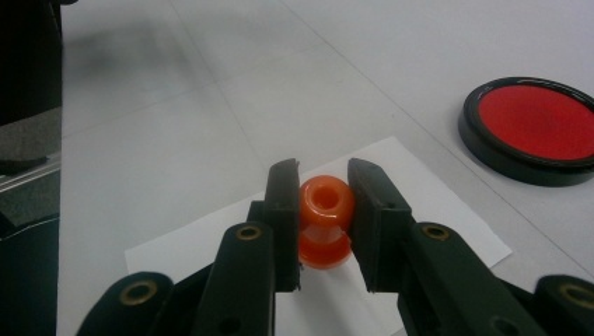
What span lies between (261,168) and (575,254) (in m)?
0.145

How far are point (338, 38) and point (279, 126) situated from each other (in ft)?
0.343

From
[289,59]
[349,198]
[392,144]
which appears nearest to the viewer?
[349,198]

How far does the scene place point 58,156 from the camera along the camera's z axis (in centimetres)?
116.1

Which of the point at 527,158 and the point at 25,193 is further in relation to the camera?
the point at 25,193

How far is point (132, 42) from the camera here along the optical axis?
26.7 centimetres

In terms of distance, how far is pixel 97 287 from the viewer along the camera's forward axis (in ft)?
0.440

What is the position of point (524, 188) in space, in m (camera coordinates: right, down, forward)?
(0.110, 0.010, 0.145)

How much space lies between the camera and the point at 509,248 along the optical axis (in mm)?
128

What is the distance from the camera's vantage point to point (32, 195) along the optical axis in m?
1.063

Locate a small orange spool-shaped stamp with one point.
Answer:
[325, 219]

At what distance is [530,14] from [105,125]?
0.326 m

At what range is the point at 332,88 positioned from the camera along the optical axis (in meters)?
0.204

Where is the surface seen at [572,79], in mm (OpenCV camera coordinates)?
(172, -55, 189)

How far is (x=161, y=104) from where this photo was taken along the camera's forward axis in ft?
0.690

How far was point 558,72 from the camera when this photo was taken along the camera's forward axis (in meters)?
0.194

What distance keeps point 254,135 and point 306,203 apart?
11.0cm

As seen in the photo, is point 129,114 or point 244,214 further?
point 129,114
